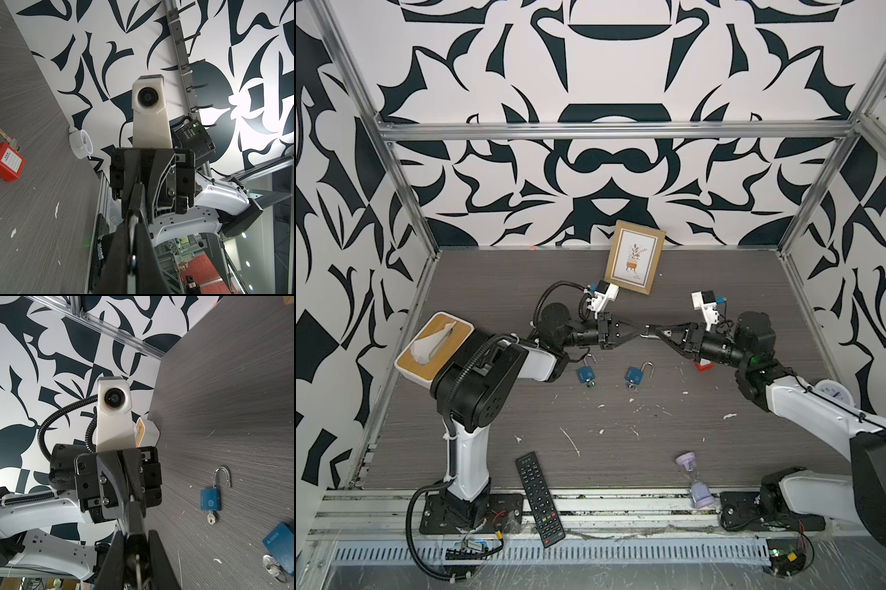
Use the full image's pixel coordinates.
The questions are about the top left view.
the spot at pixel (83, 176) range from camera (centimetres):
52
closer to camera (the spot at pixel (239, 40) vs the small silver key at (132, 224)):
small silver key at (132, 224)
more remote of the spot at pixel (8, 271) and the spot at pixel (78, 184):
spot at pixel (78, 184)
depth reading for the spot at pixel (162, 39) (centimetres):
55
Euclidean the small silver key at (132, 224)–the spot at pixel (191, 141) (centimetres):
19
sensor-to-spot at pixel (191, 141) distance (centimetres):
26
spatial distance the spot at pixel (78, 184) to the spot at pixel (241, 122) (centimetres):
68
